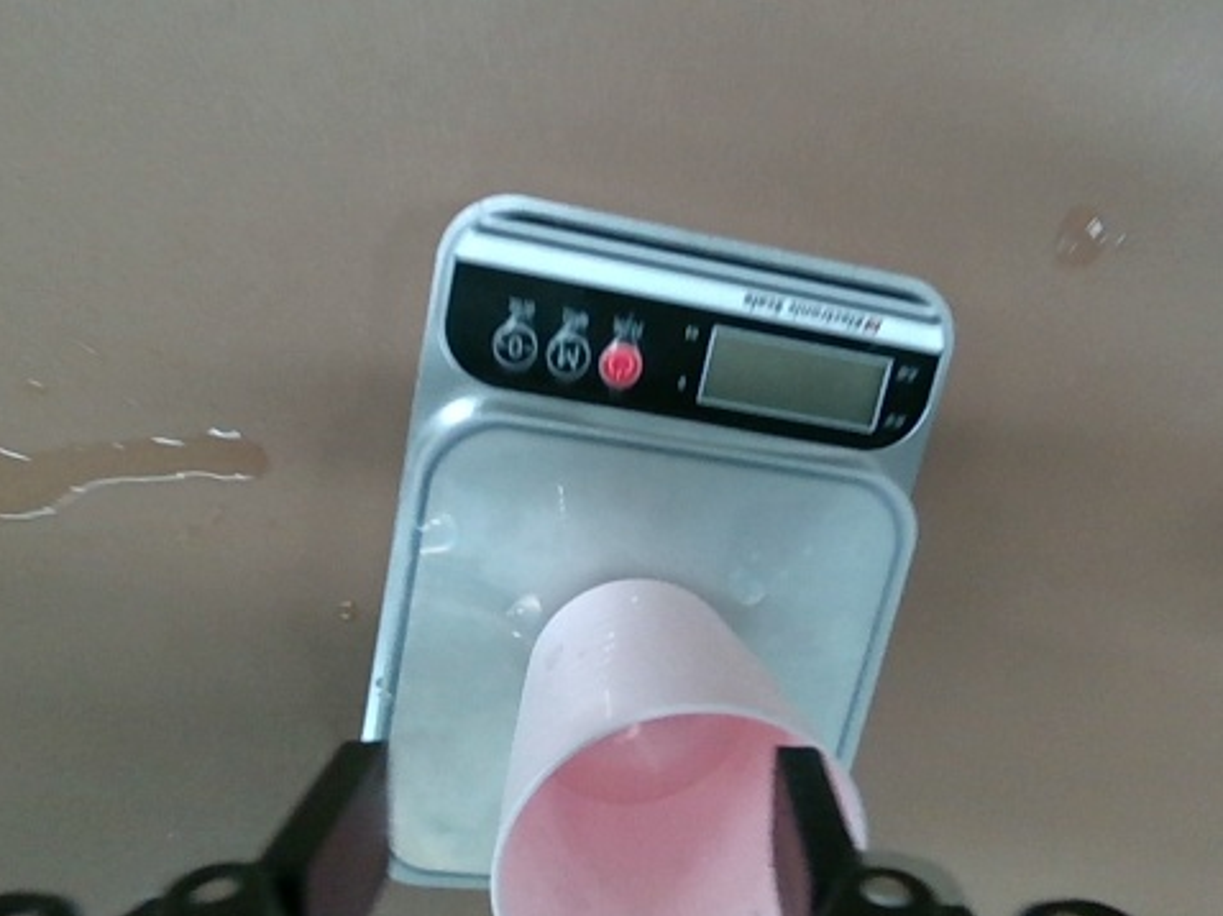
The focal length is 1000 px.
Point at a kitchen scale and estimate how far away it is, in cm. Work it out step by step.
Pixel: (671, 405)
Edges: (397, 526), (892, 618)
Apparent size = √((892 - 397)² + (618 - 526)²) = 503 px
Actual size ≈ 14.0 cm
Depth = focal length · actual size / apparent size = 1000 · 14.0 / 503 = 27.8 cm
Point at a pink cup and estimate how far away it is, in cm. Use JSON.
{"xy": [638, 907], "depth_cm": 23.7}
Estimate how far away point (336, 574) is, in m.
0.297
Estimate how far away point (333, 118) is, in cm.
26.0
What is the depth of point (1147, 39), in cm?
28.6
